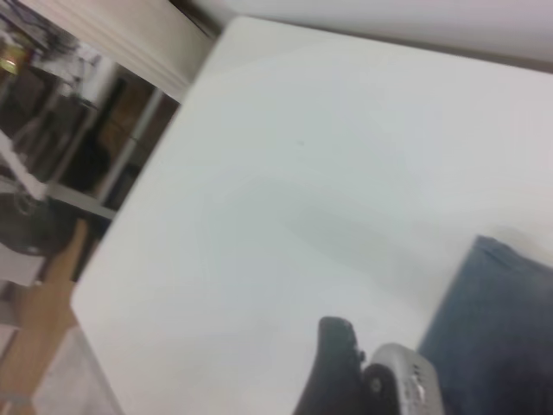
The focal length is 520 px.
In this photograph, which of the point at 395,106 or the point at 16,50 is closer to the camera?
the point at 395,106

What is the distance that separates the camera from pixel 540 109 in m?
0.478

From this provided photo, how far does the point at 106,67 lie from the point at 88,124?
0.188m

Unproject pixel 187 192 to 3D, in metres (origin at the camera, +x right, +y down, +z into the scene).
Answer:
(-0.132, -0.031, 0.826)

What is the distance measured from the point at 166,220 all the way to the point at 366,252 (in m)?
0.398

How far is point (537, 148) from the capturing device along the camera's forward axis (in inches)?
18.46

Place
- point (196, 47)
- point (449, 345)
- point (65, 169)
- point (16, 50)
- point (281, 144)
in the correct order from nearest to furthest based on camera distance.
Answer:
point (449, 345), point (281, 144), point (196, 47), point (65, 169), point (16, 50)

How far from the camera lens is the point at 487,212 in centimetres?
48.0

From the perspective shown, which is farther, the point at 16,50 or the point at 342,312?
the point at 16,50

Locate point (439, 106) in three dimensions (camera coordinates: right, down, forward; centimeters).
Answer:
(17.5, -11.0, 55.4)

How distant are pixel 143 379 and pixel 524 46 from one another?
0.621m

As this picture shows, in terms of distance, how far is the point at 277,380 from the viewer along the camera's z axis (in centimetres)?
57.3

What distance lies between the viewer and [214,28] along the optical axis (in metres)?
1.040

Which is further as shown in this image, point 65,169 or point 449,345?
point 65,169

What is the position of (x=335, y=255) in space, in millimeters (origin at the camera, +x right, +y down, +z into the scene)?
(70, 48, 578)

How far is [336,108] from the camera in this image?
65.8cm

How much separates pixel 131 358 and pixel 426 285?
1.556ft

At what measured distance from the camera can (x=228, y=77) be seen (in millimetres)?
862

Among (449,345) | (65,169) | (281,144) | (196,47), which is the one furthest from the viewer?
(65,169)

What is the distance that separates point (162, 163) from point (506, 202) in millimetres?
600

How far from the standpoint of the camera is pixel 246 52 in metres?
0.849

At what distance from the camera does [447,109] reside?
0.546 metres

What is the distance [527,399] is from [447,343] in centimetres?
7.8
